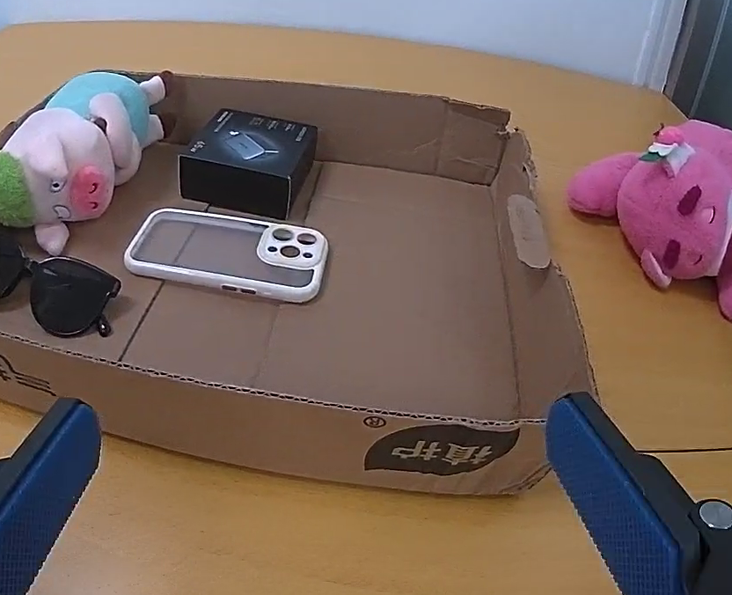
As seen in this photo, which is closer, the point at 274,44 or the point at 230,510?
the point at 230,510

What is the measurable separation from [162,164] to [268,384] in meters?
0.266

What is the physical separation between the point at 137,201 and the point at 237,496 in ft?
0.886

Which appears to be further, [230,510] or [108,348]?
[108,348]

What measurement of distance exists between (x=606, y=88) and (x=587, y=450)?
0.872 metres

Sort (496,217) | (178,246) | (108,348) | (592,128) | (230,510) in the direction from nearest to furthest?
(230,510) → (108,348) → (178,246) → (496,217) → (592,128)

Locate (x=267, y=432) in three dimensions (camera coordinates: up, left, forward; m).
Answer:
(-0.061, 0.043, 0.234)

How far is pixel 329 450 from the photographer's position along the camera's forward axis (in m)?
0.240

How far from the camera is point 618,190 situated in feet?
1.512

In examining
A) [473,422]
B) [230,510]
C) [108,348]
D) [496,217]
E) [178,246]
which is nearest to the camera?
[473,422]

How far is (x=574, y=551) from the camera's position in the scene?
253mm

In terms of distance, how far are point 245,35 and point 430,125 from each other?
1.575 ft

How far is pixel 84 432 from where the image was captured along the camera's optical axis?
9.6cm

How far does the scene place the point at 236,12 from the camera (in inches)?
31.96

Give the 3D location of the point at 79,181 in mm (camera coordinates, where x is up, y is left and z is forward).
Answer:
(78, 201, 334)

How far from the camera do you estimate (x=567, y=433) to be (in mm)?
103

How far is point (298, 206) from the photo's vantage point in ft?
1.425

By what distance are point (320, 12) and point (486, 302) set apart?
664 mm

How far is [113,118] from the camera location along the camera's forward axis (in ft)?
1.190

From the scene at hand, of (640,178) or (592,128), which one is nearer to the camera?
(640,178)

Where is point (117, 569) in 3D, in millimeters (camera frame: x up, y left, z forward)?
(-135, 115, 217)

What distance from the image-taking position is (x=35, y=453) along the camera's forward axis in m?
0.079

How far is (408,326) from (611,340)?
0.158m
